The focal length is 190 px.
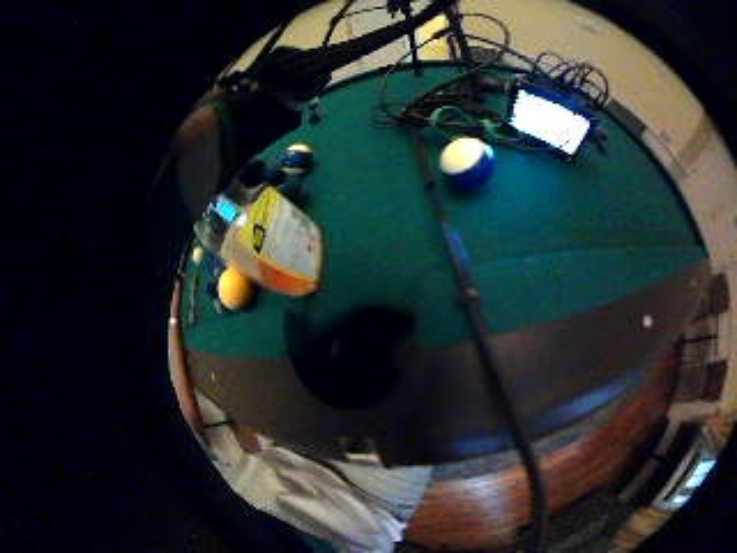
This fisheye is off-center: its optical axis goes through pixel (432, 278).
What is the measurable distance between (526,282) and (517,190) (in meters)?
0.120

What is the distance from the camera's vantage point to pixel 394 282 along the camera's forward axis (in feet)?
0.565

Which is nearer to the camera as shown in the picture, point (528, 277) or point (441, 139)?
point (528, 277)

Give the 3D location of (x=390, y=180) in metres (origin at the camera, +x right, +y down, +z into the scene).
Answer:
(-0.053, -0.124, 0.215)

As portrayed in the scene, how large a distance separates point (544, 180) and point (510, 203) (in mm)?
79

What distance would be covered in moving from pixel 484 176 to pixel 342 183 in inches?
7.47

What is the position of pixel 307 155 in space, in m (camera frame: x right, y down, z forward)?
(-0.212, -0.209, 0.227)

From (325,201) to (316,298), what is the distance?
0.132m

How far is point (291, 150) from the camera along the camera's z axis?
204 mm

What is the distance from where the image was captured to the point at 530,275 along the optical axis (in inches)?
6.17

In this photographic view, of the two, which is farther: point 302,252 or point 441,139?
point 441,139

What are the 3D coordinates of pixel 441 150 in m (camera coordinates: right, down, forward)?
(0.013, -0.184, 0.231)

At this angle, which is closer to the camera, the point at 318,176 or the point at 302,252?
the point at 302,252

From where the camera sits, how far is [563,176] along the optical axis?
0.204 m

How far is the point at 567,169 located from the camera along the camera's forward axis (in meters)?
0.208

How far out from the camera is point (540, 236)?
176 mm

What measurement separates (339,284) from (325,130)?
42.3 centimetres

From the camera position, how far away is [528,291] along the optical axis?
0.153 m

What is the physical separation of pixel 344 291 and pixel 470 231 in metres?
0.139

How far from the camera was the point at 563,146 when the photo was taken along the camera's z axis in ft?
0.656

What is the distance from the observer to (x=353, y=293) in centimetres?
17.1
